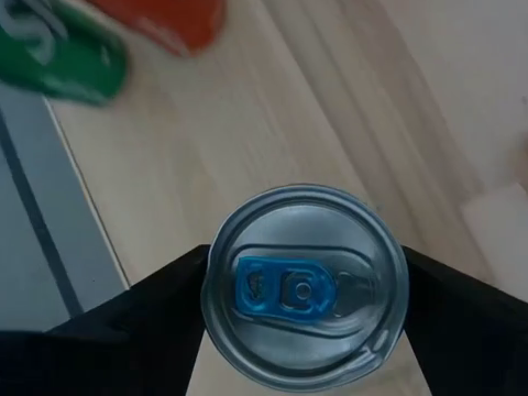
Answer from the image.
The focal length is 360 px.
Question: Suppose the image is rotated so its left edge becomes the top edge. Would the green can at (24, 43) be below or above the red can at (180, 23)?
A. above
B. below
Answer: A

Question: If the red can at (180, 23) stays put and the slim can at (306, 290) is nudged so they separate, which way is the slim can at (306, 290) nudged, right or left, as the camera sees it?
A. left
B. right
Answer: B

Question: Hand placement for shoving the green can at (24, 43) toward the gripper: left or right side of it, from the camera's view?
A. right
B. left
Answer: B

